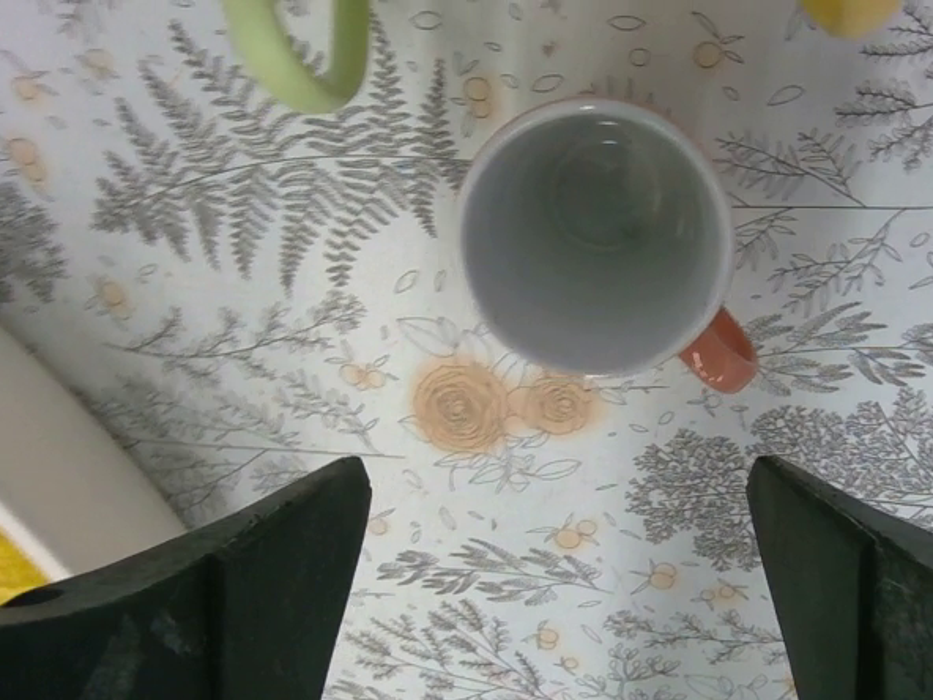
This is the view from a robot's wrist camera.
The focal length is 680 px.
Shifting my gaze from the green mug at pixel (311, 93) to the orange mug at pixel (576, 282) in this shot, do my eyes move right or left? right
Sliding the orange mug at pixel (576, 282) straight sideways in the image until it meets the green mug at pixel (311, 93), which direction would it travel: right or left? left
